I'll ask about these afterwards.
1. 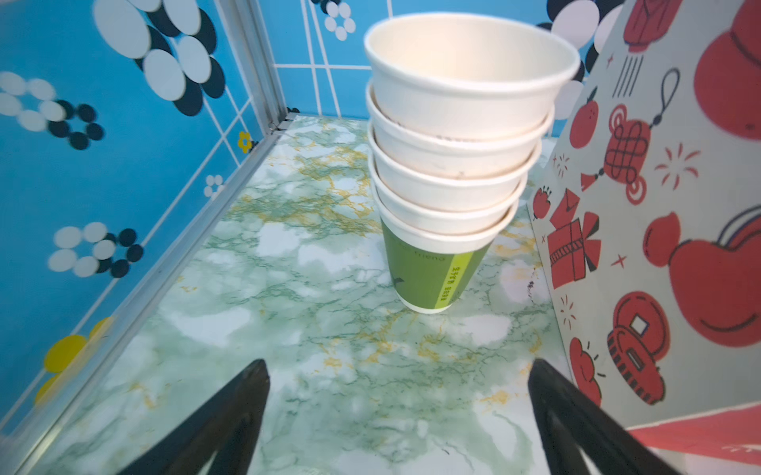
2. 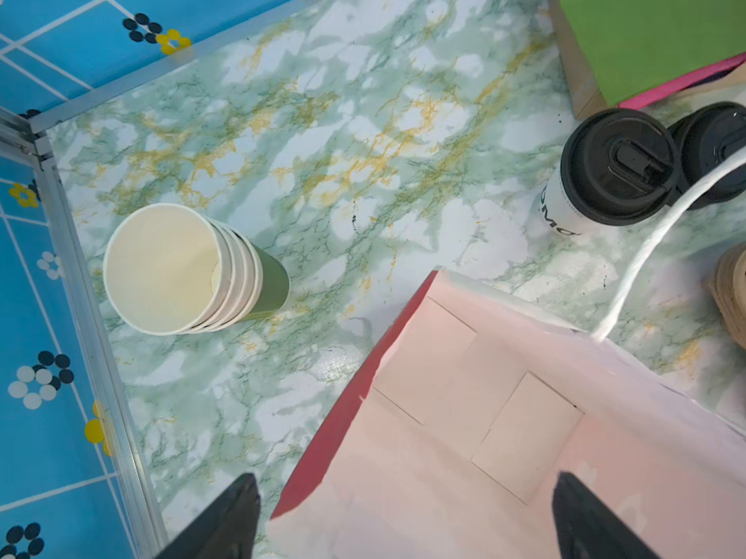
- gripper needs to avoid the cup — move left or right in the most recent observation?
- right
